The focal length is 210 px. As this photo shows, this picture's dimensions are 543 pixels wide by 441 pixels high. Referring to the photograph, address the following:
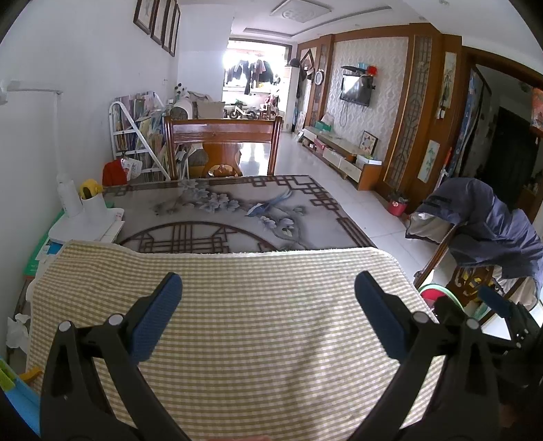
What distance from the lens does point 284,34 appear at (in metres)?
3.325

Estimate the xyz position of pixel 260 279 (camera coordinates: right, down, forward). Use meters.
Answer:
(-0.020, 0.107, 0.375)

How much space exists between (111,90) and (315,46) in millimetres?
4347

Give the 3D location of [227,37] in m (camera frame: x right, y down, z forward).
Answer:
(-0.698, -2.932, 2.405)

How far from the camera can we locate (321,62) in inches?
127.57

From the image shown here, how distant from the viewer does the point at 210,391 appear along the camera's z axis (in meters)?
0.203

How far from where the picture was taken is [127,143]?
82.8cm

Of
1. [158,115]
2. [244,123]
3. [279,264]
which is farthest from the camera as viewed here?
[158,115]

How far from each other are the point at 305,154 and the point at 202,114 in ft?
5.914

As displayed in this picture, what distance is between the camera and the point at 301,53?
3.827 meters

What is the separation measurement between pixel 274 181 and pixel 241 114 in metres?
4.923

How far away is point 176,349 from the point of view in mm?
243

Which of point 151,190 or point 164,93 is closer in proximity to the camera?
point 151,190

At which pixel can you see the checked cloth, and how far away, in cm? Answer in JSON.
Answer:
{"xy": [263, 325], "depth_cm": 30.2}

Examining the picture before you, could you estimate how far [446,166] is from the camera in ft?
4.840

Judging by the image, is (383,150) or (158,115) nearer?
(158,115)

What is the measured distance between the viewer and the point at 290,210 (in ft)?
1.903

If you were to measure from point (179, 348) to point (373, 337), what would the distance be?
30.6 cm
